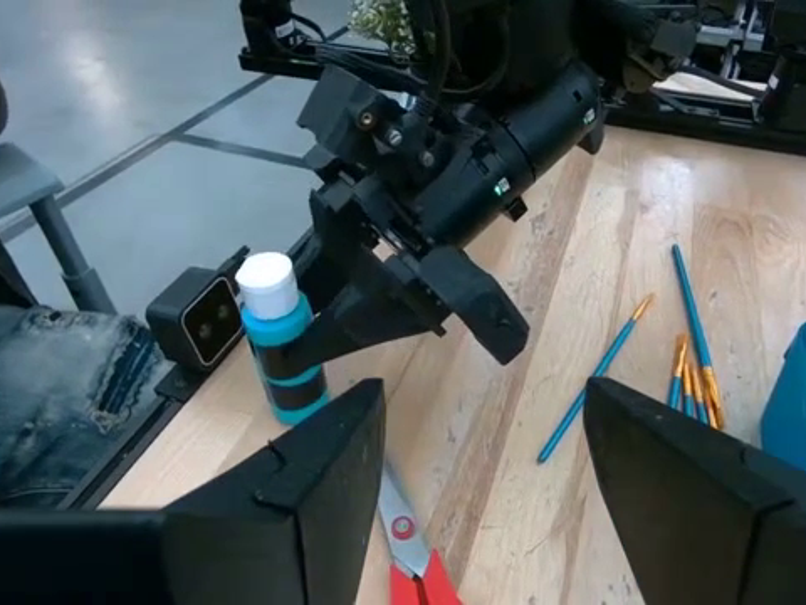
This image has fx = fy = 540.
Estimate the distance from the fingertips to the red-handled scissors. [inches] About 6.9 in
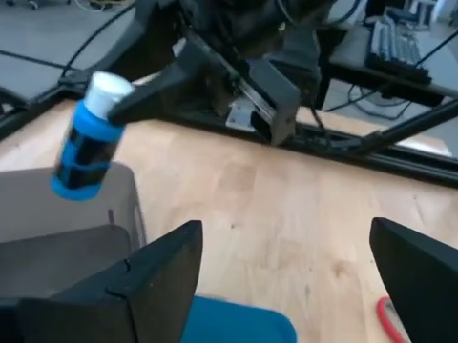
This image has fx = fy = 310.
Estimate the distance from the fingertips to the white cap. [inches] About 6.1 in
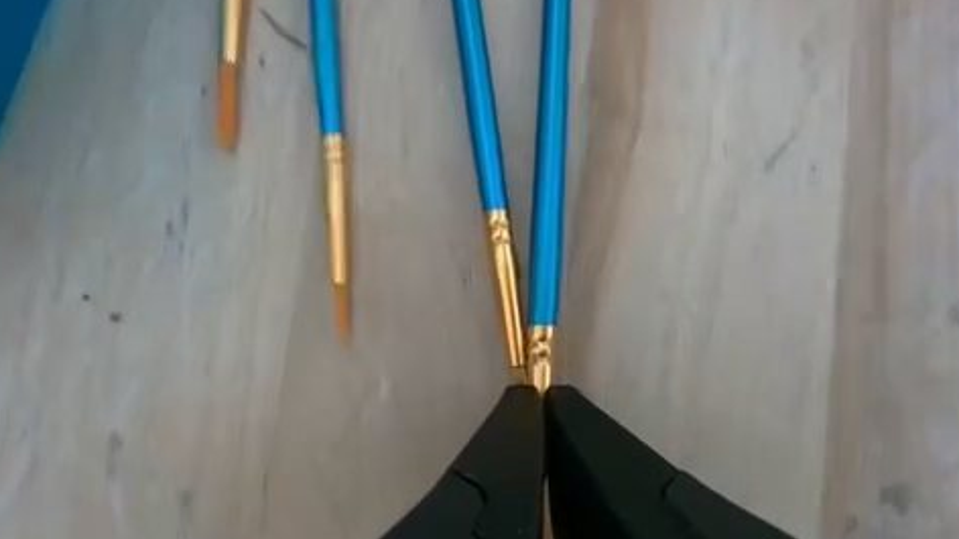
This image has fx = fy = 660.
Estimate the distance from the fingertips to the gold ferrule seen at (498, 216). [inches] About 1.3 in
